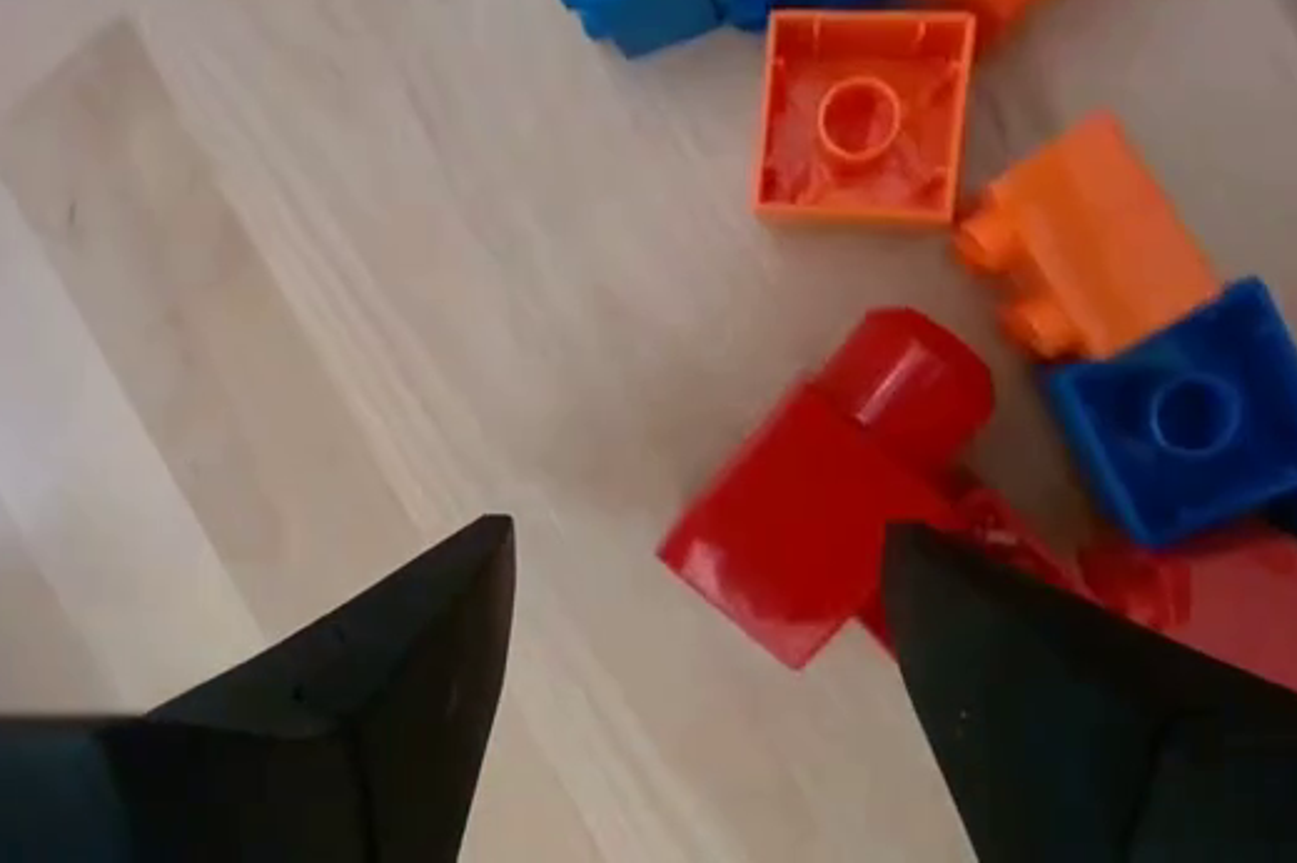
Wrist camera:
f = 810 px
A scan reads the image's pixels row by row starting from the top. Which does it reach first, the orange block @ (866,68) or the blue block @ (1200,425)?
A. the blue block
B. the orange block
B. the orange block
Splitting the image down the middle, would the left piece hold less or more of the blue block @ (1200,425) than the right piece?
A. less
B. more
A. less
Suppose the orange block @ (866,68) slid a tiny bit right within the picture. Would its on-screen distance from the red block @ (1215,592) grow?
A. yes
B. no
B. no
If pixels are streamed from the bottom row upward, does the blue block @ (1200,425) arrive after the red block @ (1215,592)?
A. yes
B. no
A. yes
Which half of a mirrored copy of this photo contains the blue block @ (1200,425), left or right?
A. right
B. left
B. left
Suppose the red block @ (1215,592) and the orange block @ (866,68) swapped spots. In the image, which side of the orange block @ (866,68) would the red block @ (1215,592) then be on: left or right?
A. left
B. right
A. left
